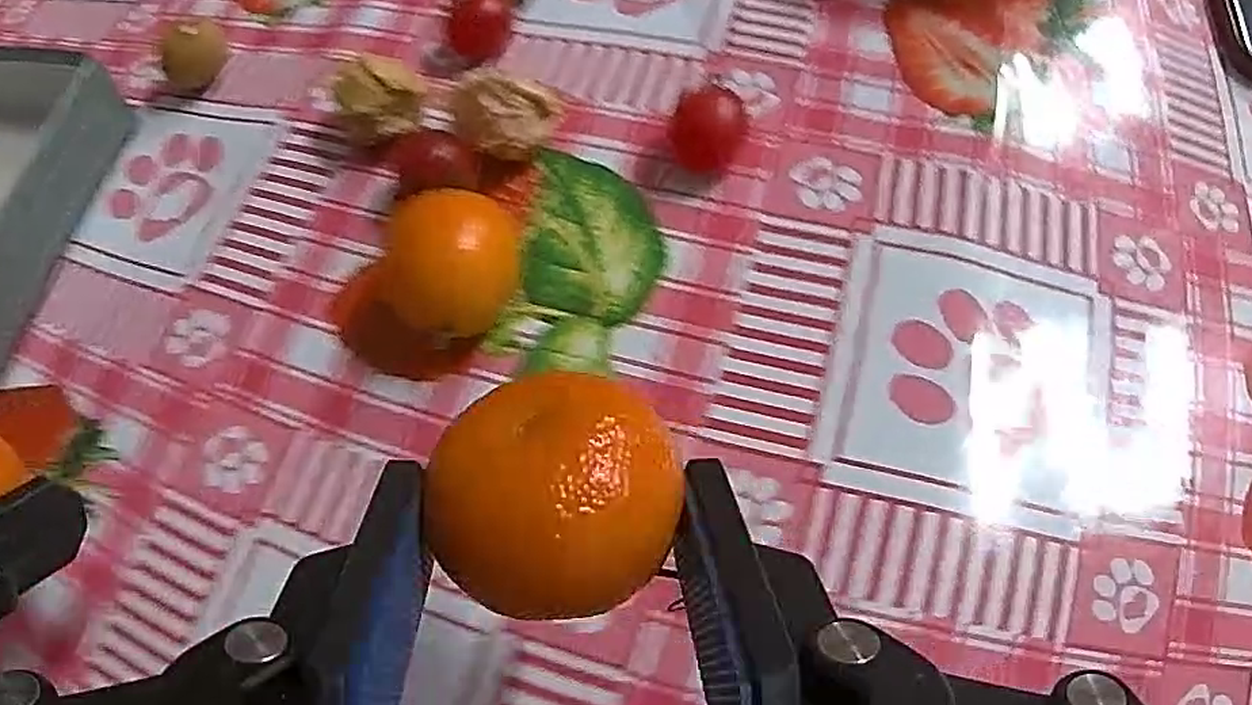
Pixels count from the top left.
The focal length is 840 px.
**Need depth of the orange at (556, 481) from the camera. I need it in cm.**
roughly 10.6 centimetres

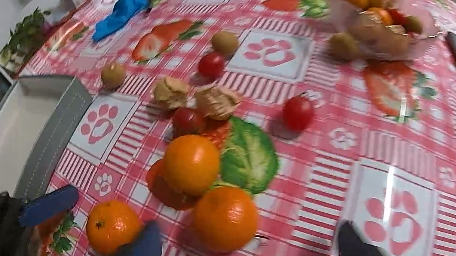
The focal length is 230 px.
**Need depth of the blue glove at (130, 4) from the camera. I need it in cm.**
roughly 26.0 centimetres

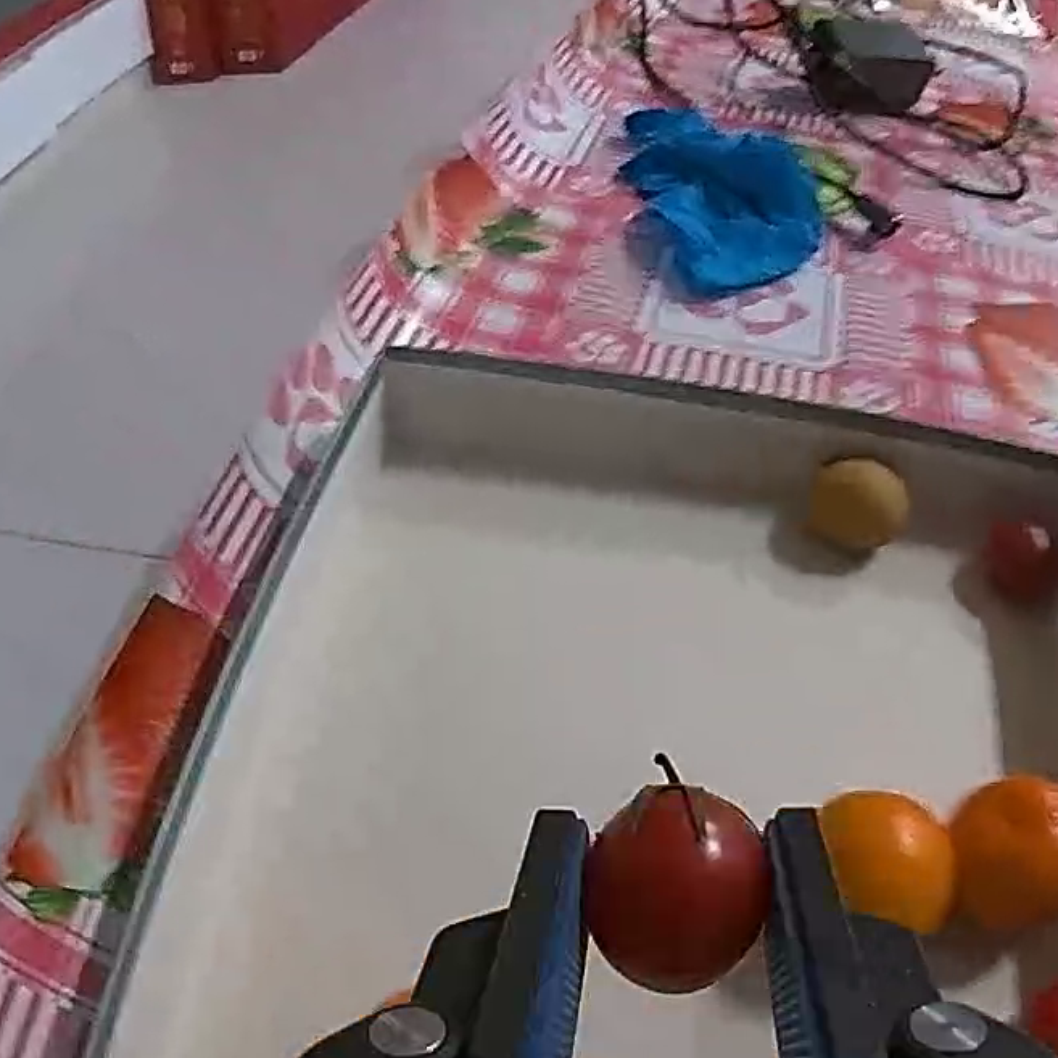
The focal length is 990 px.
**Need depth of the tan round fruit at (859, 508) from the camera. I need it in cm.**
roughly 27.2 centimetres

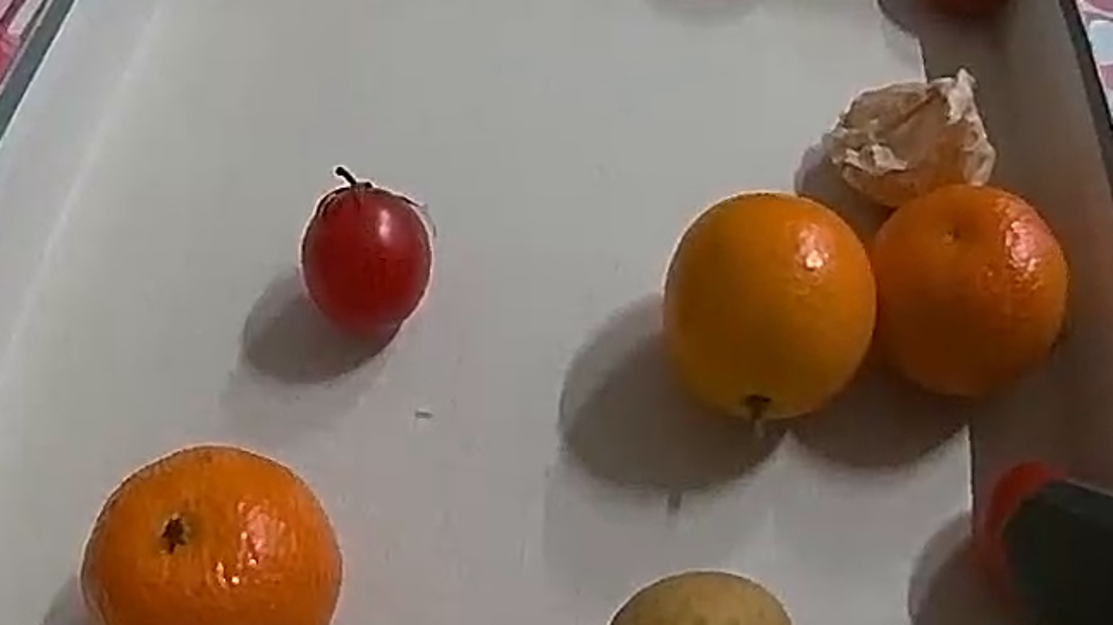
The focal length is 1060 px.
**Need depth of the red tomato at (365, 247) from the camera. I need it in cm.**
roughly 17.4 centimetres

